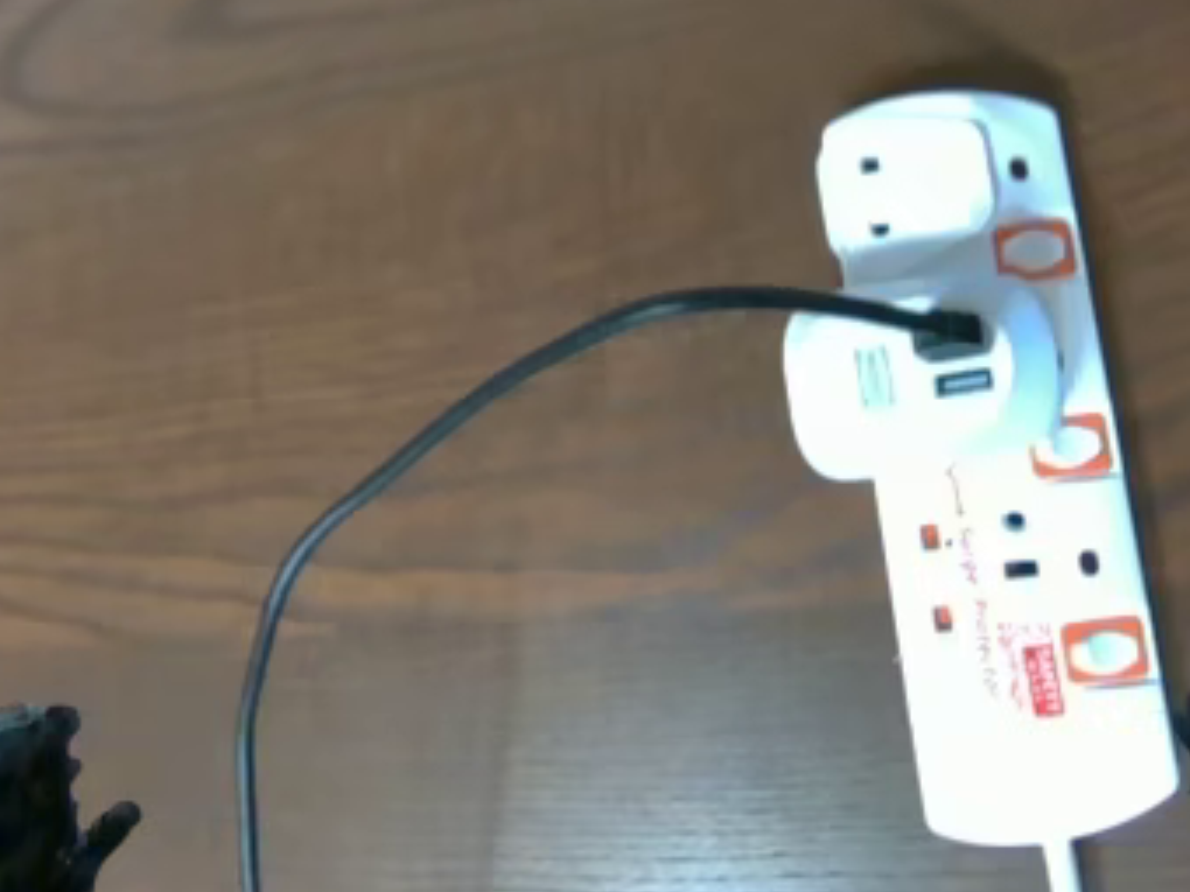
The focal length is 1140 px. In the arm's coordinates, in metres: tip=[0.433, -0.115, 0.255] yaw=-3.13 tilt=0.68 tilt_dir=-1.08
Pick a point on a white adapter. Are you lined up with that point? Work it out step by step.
White adapter: pixel (974, 425)
Spot straight below the gripper: (893, 608)
Gap right in the image ≈ 0.025 m
Gap up in the image ≈ 0.048 m
Image right, in the arm's axes = (cos(yaw), sin(yaw)) = (cos(-3.13), sin(-3.13)) = (-1.000, -0.012)
Image up, in the arm's axes = (-sin(yaw), cos(yaw)) = (0.012, -1.000)
Move = gap right · image right + gap up · image up = 0.025 · (-1.000, -0.012) + 0.048 · (0.012, -1.000) = (-0.024, -0.048) m
Goal = tip + move = (0.433, -0.115) + (-0.024, -0.048) = (0.409, -0.163) m
Length of the move = √((-0.024)² + (-0.048)²) = 0.054 m
Lined up (within 0.02 m)? 0.054 ≥ 0.02, so no
